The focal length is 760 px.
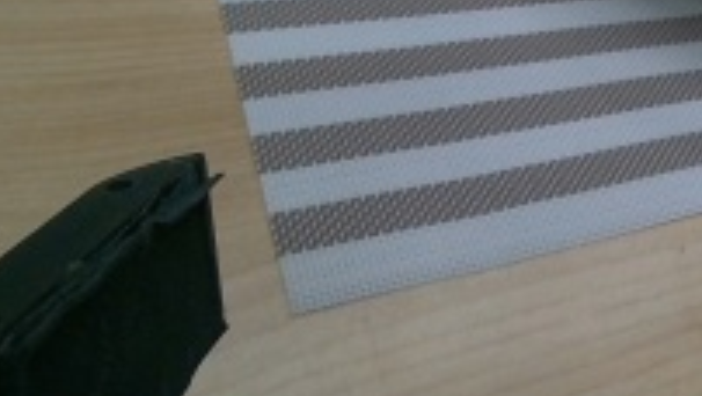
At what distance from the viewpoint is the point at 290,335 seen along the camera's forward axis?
0.573ft

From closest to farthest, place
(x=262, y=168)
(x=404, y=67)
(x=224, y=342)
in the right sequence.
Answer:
1. (x=224, y=342)
2. (x=262, y=168)
3. (x=404, y=67)

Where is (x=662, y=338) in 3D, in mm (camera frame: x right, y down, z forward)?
(78, 36, 181)

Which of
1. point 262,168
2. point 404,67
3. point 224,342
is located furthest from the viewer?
point 404,67

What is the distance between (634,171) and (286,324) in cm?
10.5

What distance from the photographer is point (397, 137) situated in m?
0.20

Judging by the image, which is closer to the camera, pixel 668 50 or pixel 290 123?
pixel 290 123

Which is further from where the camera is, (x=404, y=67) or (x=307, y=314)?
(x=404, y=67)

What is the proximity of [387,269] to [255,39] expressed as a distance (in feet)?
0.25

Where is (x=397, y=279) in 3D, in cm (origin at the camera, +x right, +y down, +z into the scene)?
(1.2, 1.9, 18.3)

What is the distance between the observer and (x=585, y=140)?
0.21 meters

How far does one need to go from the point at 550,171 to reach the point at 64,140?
0.12m

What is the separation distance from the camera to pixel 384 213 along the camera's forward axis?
0.627 ft

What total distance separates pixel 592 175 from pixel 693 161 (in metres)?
0.04

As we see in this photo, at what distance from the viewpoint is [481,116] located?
209 millimetres

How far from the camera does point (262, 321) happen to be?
176 mm

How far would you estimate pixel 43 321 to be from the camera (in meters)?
0.07

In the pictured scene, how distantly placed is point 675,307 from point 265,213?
0.348ft

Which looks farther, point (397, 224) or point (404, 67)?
point (404, 67)

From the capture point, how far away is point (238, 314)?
176 mm

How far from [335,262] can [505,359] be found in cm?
4.6

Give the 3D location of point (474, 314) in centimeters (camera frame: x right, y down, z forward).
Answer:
(3.0, 2.8, 18.1)

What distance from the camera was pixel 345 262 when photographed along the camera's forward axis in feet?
0.60
